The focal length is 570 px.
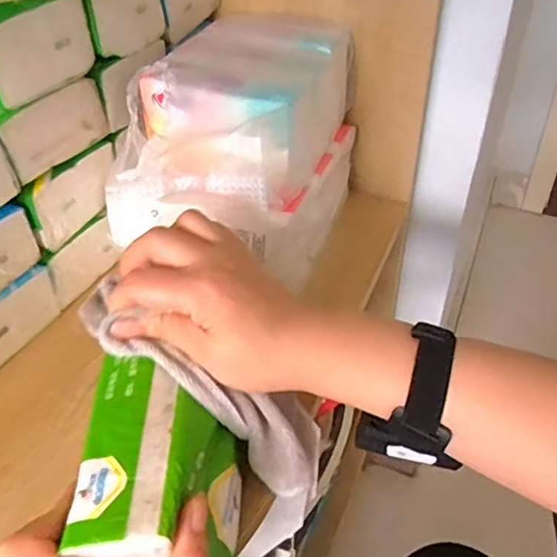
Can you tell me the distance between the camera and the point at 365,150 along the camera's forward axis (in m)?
0.589

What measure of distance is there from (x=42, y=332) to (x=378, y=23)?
0.390 m

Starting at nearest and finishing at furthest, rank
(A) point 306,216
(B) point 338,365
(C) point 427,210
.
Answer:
1. (B) point 338,365
2. (A) point 306,216
3. (C) point 427,210

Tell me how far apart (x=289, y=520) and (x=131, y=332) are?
30.3 centimetres

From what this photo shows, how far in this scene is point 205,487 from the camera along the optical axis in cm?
33.2

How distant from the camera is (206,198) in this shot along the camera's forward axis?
1.408 ft

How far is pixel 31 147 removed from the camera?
0.415m

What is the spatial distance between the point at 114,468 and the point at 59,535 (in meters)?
0.034

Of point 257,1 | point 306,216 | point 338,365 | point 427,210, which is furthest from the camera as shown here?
point 427,210

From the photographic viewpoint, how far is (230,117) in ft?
1.414

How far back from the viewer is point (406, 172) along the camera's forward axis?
588 mm

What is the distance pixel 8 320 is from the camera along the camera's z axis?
455mm

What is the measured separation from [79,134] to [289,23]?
8.39 inches

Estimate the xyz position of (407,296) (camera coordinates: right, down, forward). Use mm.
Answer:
(164, 22, 710)

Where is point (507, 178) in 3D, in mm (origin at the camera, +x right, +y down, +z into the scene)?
(605, -261, 1428)

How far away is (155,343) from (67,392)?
0.121 metres

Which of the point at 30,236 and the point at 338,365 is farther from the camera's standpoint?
the point at 30,236

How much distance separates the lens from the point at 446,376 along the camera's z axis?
1.047 feet

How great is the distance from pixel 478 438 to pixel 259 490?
0.140m

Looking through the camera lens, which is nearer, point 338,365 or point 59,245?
point 338,365

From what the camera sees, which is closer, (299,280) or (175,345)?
(175,345)

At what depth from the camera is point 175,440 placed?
1.064ft

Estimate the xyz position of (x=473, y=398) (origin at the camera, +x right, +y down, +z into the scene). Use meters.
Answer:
(0.108, 0.066, 0.312)
